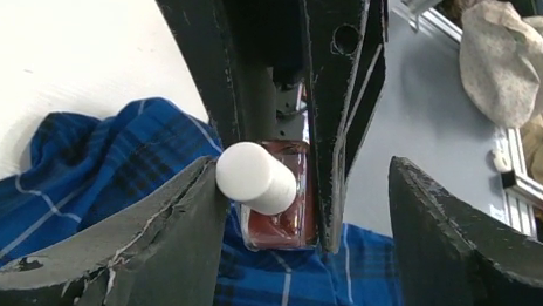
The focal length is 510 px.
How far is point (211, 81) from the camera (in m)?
0.17
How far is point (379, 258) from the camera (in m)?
0.56
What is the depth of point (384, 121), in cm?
71.2
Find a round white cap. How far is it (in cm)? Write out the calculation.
Location: (255, 179)
Edge pixels: (244, 203), (269, 154)
Span in the image = sqrt((269 - 244)^2 + (203 - 154)^2) = 55 px
Real span ≈ 1.4 cm
Depth = focal length * real span / span in the image = 510 * 1.4 / 55 = 13.0 cm
